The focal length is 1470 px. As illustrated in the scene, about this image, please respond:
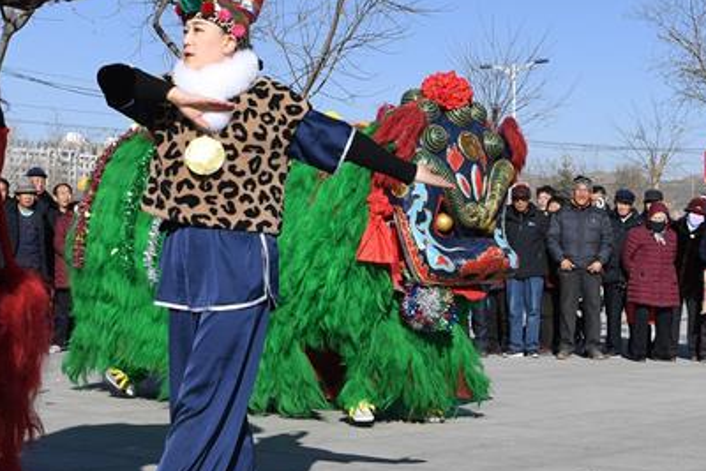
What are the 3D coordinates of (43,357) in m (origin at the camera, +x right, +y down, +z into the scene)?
(-0.89, 0.35, 4.24)

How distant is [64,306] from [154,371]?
185 inches

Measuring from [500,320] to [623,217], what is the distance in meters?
1.66

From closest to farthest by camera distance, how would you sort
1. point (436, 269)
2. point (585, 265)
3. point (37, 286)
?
point (37, 286) → point (436, 269) → point (585, 265)

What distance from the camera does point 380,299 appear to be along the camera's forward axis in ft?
27.5

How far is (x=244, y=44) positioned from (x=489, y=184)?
3.35 metres

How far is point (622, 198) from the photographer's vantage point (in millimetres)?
14776

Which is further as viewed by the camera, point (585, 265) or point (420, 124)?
point (585, 265)

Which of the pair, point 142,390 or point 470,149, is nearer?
point 470,149

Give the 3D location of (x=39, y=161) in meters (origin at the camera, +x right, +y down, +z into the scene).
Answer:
(-7.52, -1.78, 35.08)

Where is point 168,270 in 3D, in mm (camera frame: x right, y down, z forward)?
(-607, 116, 4842)

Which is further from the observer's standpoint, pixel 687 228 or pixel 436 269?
pixel 687 228

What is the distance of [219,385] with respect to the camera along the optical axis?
474cm

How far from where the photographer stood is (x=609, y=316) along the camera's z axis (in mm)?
15064

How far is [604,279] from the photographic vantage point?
48.2ft

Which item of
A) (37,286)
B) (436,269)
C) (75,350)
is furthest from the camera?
(75,350)

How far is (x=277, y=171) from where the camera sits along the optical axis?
487cm

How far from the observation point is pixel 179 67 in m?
4.93

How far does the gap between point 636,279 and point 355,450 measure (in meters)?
7.30

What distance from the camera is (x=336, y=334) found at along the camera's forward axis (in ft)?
27.9

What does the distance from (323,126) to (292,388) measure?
3.93 meters

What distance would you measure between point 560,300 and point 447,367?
6.22 m

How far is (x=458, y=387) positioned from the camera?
8.99m
